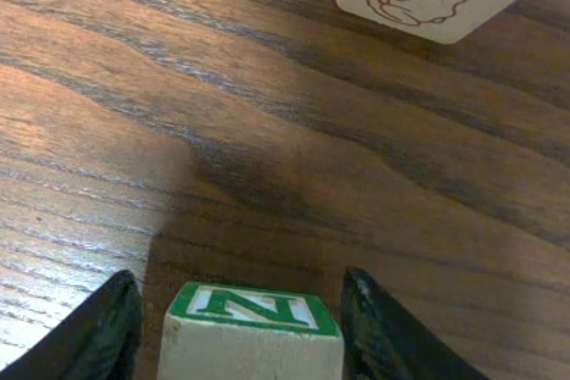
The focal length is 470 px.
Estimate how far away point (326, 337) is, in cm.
7.6
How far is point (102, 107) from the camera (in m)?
0.109
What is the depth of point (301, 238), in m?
0.105
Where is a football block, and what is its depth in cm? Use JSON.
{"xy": [254, 343], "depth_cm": 7.5}
